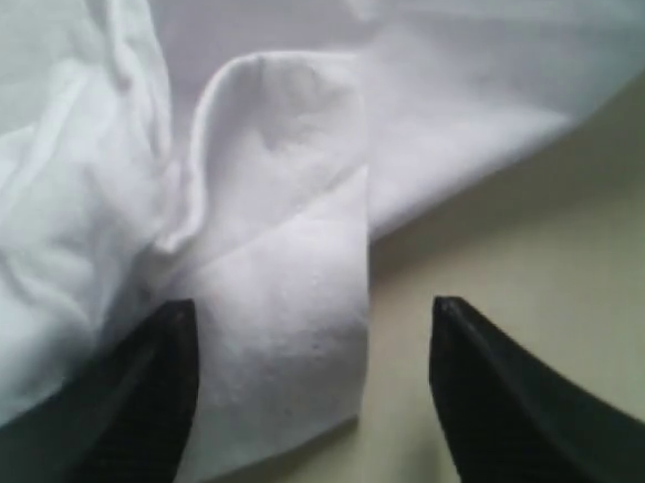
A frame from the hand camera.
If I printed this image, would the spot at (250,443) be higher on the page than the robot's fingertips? no
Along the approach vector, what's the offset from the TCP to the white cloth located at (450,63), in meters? 0.054
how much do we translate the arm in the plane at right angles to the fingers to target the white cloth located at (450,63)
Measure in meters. 0.038 right, 0.052 up
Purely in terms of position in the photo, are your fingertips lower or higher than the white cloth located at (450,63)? lower
